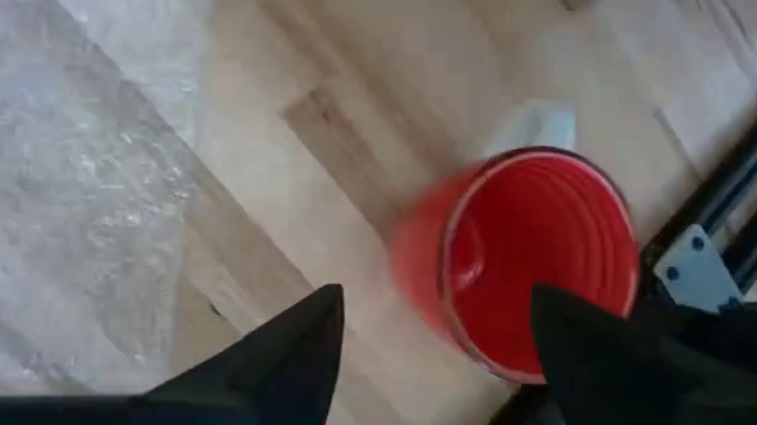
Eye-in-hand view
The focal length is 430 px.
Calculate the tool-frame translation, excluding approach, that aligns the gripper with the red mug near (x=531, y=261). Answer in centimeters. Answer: Right by 5.4 cm and down by 3.6 cm.
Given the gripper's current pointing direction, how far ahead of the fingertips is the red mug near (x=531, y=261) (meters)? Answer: 0.104 m.
